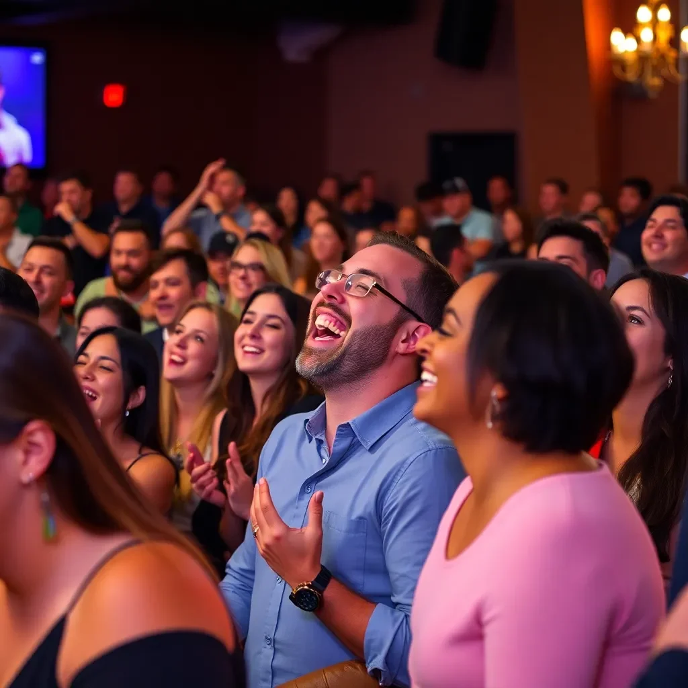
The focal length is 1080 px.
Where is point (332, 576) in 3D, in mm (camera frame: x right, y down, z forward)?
(-21, 408, 1897)

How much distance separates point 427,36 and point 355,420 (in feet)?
32.3

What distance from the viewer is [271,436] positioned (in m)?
2.30

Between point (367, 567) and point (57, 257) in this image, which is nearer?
point (367, 567)

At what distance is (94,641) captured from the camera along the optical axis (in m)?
1.11

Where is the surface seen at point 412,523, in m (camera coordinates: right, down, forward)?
(0.12, 0.31, 1.88)

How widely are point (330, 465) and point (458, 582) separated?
2.45ft

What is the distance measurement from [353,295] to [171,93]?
10088 millimetres

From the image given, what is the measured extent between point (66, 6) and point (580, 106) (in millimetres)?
4631

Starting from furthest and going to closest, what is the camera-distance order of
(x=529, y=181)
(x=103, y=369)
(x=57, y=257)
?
(x=529, y=181)
(x=57, y=257)
(x=103, y=369)

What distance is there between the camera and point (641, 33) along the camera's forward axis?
8508 mm

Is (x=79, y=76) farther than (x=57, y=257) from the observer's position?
Yes

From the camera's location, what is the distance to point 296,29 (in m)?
12.0

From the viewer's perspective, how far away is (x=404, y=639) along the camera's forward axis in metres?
1.81

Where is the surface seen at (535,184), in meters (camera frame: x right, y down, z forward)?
(1.77, -1.47, 10.00)

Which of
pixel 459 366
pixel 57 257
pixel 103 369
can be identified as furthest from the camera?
pixel 57 257

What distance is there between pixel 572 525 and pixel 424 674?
0.28 m

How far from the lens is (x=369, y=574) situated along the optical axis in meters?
1.94

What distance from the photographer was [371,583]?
6.38 feet

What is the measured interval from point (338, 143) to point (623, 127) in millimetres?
3303

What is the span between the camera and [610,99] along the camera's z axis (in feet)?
33.8

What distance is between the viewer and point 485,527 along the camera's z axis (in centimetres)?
139

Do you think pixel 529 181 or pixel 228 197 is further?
pixel 529 181
